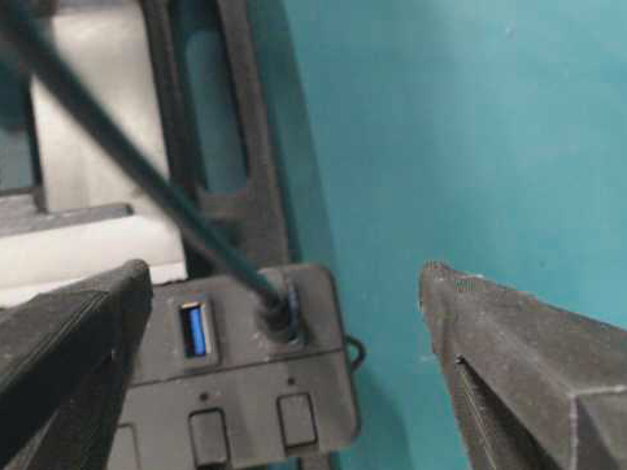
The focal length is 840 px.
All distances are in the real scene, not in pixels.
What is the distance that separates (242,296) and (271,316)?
3.2 cm

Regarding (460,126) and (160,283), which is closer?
(160,283)

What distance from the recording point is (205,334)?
0.642ft

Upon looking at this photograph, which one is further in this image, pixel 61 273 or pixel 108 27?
pixel 108 27

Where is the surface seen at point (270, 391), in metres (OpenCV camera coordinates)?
(-0.010, 0.036, 0.195)

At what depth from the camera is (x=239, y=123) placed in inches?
10.44

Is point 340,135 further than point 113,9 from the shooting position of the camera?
Yes

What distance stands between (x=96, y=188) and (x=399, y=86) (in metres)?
0.105

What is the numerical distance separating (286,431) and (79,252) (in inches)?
2.53

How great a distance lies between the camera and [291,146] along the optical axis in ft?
0.878

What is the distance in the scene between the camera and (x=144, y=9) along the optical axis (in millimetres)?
248

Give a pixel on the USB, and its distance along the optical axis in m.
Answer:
(279, 307), 0.167 m

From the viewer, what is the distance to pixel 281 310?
170 mm

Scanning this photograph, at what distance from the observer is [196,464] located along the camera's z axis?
19.0cm

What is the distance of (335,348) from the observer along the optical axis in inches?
7.85

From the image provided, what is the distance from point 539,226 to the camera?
269 mm

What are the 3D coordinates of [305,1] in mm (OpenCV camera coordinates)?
(-3, -77, 280)

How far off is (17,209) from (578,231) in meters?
0.170
